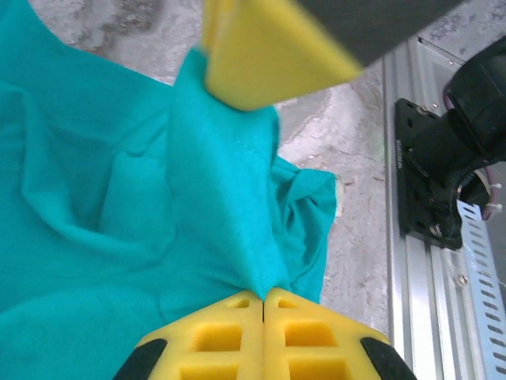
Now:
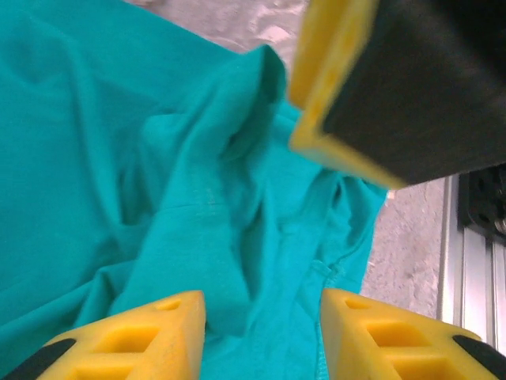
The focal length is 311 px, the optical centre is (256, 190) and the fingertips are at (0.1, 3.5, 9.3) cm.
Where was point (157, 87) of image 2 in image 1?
[113, 130]
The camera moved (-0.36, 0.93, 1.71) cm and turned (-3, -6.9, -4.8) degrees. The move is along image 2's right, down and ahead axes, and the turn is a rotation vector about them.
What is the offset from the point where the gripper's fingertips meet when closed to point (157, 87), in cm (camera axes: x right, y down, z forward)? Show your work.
Match in image 1: (113, 130)
Lens distortion: small
Without the rotation = (113, 130) rotated by (3, 6.9, 4.8) degrees = (161, 106)
Disparity in y = 106 − 87 = 19 px
Pixels from centre = 106 − 190 = -84 px
Depth = (focal length × move down − pixels from centre × move ahead) / disparity = (311 × 0.93 − (-84) × 1.71) / 19 = (289.23 − (-143.64)) / 19 = 432.87 / 19 = 22.8 cm
Right of the camera = (x − centre x) × depth / focal length = (157 − 256) × 22.8 / 311 = -7.3 cm
Down from the camera = (y − centre y) × depth / focal length = (87 − 190) × 22.8 / 311 = -7.6 cm
From the fingertips = (right, down, depth) − fingertips = (-7.3, -7.6, 22.8) − (0.1, 3.5, 9.3) = (-7.4, -11.1, 13.5) cm
Between the fingers? no
